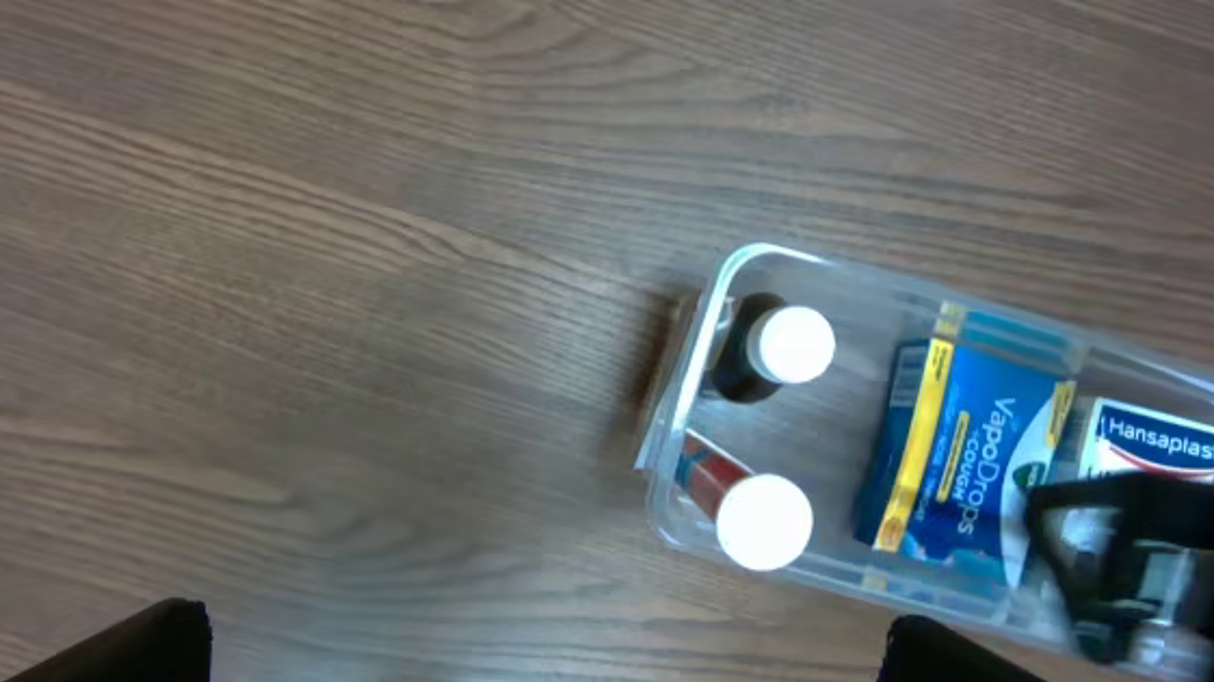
Side to side, the width of the white cap at pixel <764, 520> is about 3 centimetres.
The distance between the lens and the white cap at pixel <764, 520> is 25 centimetres.
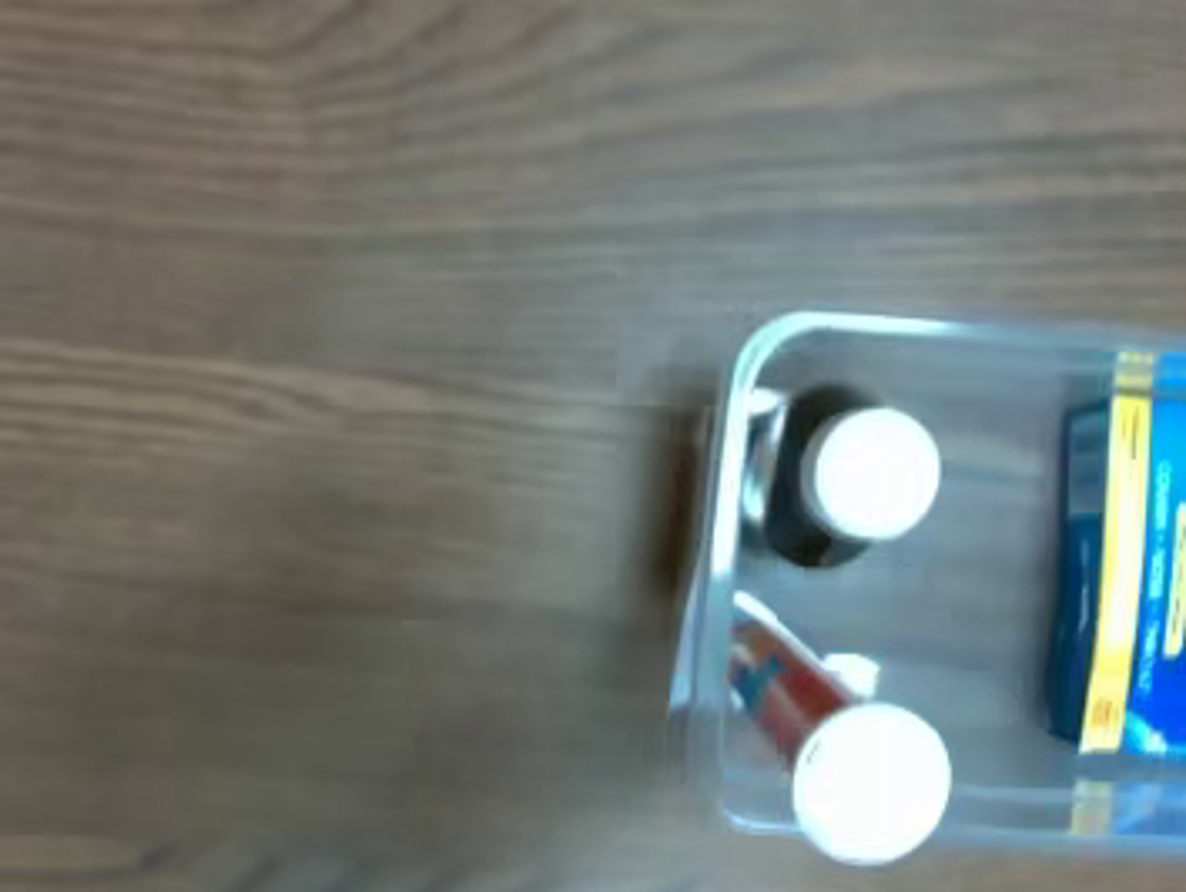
The distance between the lens and the white cap at pixel <872, 766> is 23 centimetres.
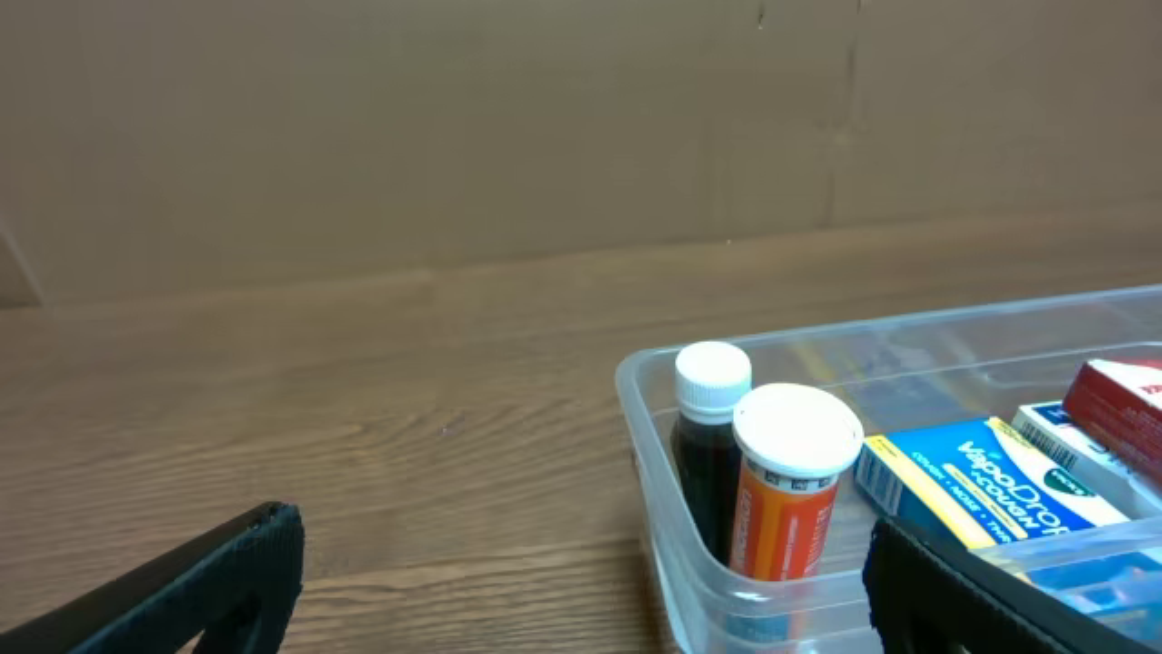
The distance between the lens and the white cap at pixel <712, 366> is 23 centimetres.
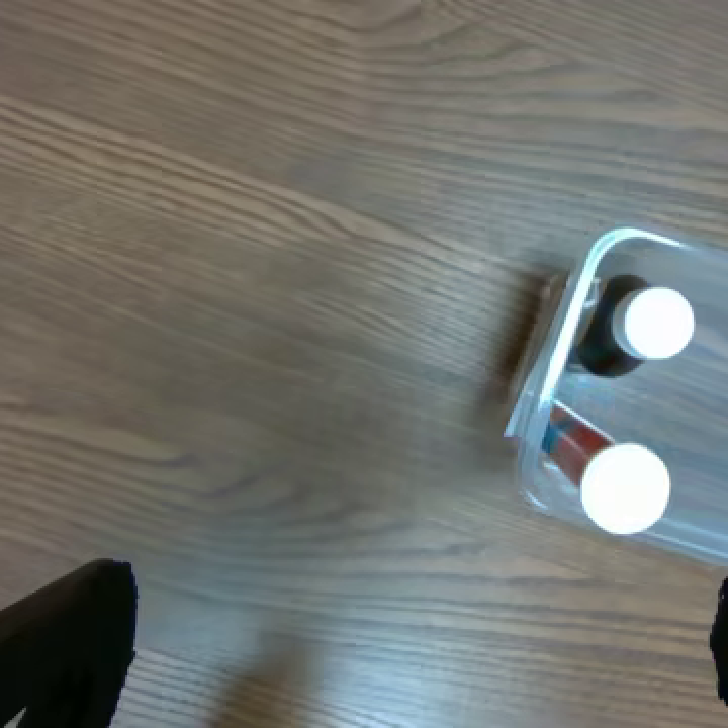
The distance between the lens and the white cap at pixel <625, 486> is 25 centimetres.
